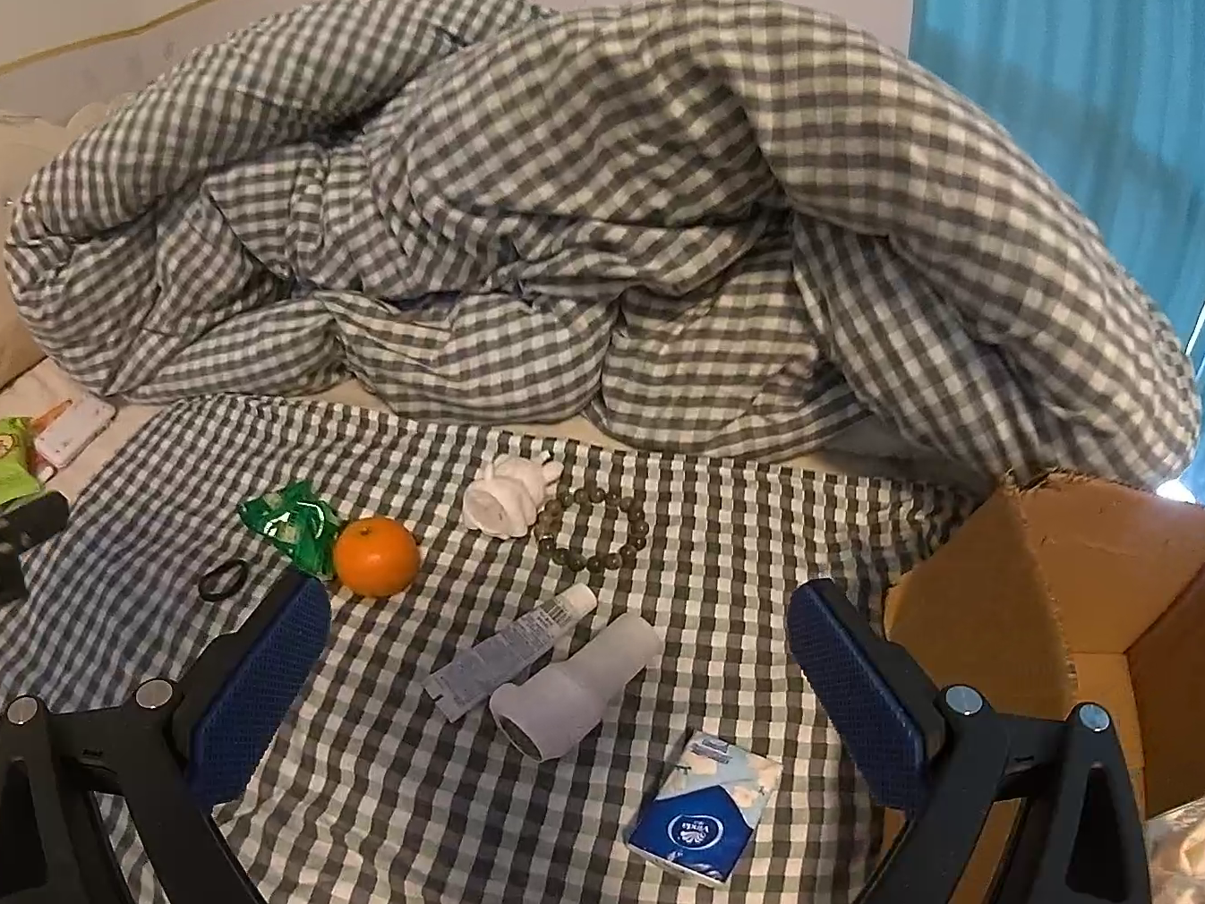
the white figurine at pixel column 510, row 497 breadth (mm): 48
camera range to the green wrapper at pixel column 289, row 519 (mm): 353
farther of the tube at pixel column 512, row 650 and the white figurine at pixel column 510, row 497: white figurine
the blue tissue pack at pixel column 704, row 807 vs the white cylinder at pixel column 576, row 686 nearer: blue tissue pack
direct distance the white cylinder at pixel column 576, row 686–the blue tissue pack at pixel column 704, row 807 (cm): 9
